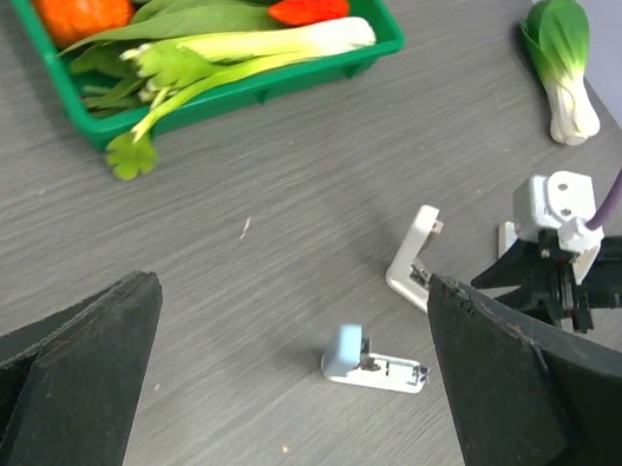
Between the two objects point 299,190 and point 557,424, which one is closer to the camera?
point 557,424

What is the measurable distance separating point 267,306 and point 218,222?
90 mm

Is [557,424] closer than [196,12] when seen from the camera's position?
Yes

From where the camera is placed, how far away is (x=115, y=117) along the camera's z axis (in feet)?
1.177

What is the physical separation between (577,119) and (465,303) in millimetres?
635

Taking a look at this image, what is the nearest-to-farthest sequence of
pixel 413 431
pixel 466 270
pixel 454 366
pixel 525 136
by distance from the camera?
pixel 454 366 < pixel 413 431 < pixel 466 270 < pixel 525 136

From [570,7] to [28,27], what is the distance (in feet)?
2.366

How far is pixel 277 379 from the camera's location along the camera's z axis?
40.4 cm

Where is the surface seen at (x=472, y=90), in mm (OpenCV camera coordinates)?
(225, -199, 644)

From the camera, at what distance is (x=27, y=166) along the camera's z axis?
380 millimetres

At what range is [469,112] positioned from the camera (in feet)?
2.046

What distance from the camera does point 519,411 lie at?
9.1 cm

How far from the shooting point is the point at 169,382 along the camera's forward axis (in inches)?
14.52

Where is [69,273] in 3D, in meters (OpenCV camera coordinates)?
(-0.194, 0.032, 0.366)

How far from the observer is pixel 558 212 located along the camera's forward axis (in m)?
0.302

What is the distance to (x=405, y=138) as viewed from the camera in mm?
561

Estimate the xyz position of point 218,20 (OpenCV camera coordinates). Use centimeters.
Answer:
(-8.4, -19.4, 41.7)

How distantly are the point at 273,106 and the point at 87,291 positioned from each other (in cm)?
26.5

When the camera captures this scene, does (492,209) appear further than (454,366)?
Yes

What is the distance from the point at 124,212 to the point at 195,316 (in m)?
0.109

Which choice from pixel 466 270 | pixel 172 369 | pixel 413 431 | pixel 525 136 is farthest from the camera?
pixel 525 136

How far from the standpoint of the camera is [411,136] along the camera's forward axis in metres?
0.567

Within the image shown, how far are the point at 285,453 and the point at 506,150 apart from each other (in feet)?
1.568
